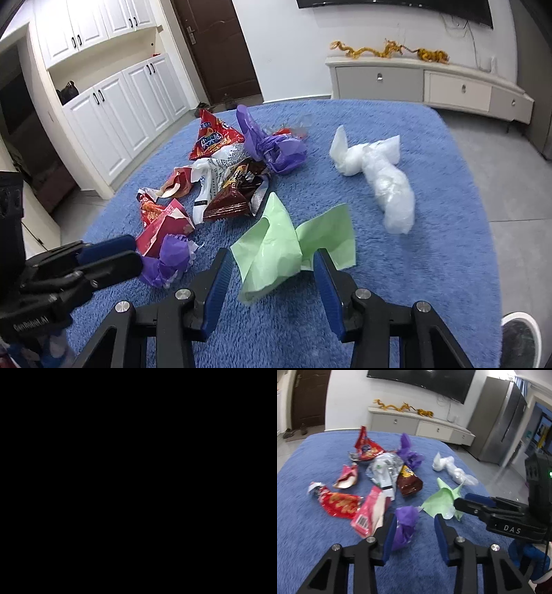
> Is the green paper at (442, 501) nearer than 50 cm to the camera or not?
Yes.
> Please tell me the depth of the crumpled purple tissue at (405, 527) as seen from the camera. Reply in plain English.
Approximately 14.8 cm.
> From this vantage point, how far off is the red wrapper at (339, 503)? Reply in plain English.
Approximately 15.6 cm.
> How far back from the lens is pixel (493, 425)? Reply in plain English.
About 155.9 cm.
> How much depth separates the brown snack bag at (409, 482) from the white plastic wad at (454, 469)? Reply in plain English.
My estimate is 9.1 cm.
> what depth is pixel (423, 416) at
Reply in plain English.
Depth: 148.9 cm.
